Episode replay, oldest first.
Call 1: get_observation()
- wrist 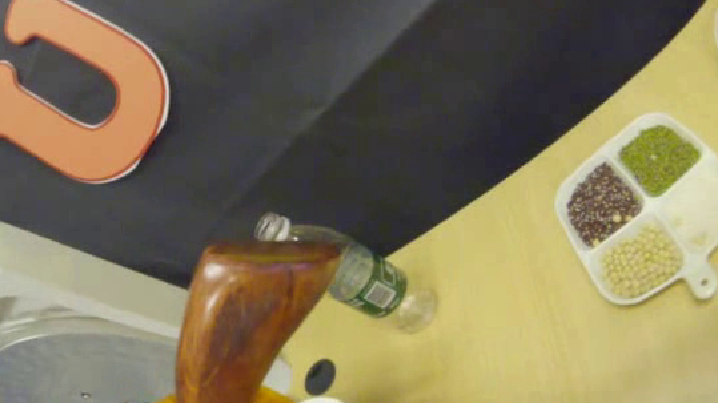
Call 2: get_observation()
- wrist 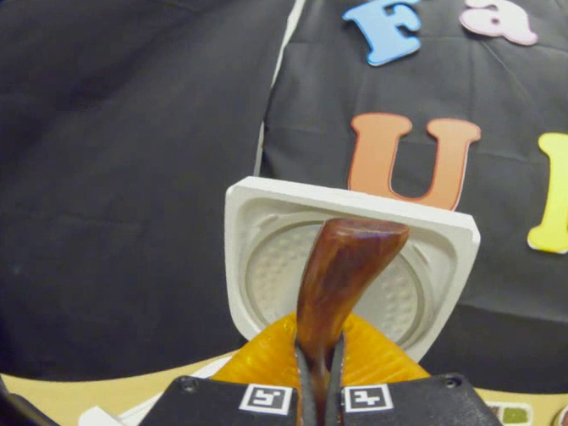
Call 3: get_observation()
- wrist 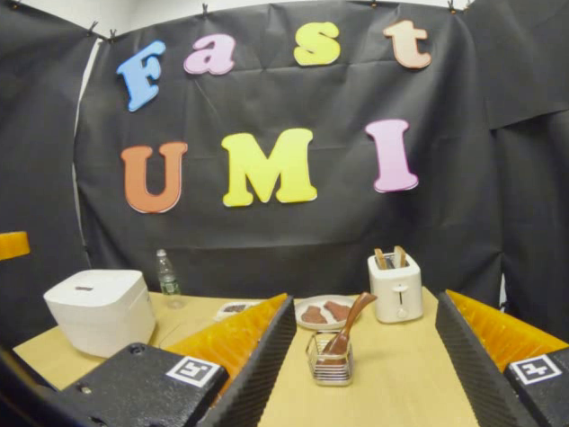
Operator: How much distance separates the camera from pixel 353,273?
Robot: Roughly 100.8 centimeters
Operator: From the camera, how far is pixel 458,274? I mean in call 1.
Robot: Roughly 49.5 centimeters
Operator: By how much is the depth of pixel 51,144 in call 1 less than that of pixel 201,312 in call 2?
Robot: 33.9 centimeters
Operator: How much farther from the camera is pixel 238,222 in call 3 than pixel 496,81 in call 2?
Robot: 64.4 centimeters
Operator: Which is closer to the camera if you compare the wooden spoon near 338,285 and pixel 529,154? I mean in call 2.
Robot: The wooden spoon near 338,285
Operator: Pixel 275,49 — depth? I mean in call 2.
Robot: Roughly 74.2 centimeters
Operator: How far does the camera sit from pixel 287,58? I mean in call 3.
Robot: Roughly 103.1 centimeters
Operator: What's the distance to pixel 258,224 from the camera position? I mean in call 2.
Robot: Roughly 25.4 centimeters
